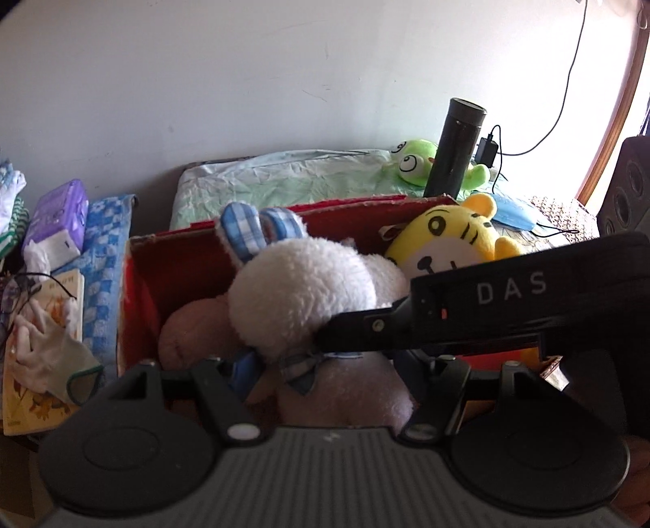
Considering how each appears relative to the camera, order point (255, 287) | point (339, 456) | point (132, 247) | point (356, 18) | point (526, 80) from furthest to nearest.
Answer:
1. point (526, 80)
2. point (356, 18)
3. point (132, 247)
4. point (255, 287)
5. point (339, 456)

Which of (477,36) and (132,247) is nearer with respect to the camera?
(132,247)

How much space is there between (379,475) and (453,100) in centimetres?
46.6

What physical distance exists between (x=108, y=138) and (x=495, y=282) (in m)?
0.640

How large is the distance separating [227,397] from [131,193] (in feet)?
2.043

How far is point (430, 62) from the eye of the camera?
53.3 cm

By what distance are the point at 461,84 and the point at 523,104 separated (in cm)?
27.4

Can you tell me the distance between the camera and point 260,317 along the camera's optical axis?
0.396 ft

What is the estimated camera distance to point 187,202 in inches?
16.81

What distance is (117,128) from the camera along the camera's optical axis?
41.3cm

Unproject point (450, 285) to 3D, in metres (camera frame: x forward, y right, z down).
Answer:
(0.082, 0.033, 0.005)

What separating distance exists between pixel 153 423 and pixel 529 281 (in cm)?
9.9

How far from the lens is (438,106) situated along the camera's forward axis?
2.046 ft

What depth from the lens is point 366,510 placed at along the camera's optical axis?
1.55 inches

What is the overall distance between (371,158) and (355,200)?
402mm

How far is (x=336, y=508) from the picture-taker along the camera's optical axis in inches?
1.57

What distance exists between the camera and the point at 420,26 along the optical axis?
0.461 metres

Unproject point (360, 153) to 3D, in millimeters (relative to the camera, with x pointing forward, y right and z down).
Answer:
(613, 55, -248)

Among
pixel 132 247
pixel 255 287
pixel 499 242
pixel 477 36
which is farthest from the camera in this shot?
pixel 477 36

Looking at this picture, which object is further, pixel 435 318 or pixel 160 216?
pixel 160 216

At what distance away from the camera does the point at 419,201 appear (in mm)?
269

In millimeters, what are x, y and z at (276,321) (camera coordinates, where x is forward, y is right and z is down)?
(119, -24, 21)

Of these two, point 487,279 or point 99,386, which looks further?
point 99,386
